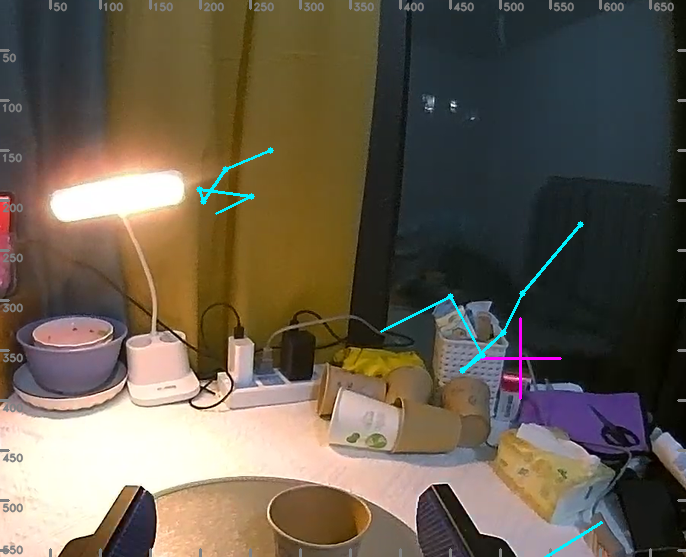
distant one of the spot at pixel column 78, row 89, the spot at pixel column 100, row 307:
The spot at pixel column 100, row 307
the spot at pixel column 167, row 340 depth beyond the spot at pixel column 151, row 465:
18.9 cm
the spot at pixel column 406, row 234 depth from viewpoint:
78.0 cm
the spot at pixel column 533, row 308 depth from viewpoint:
90.1 cm
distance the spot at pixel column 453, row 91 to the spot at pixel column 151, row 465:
73.1 cm
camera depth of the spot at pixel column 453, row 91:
75.6 cm
